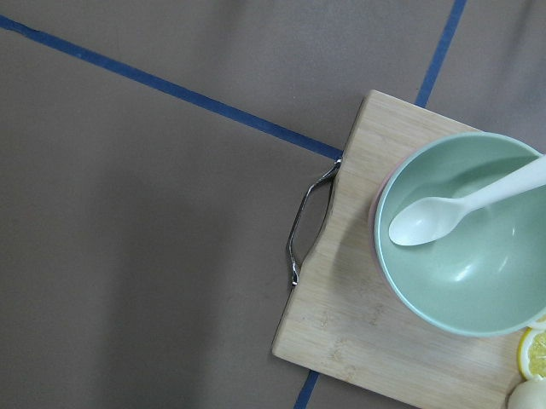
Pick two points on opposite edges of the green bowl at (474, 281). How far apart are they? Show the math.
Physical size ≈ 13.2 cm
Edges: (459, 135), (459, 333)
Size in the image = 333 - 135 = 198 px
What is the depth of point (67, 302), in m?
0.333
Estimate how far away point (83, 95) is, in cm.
33.3
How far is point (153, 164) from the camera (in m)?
0.335
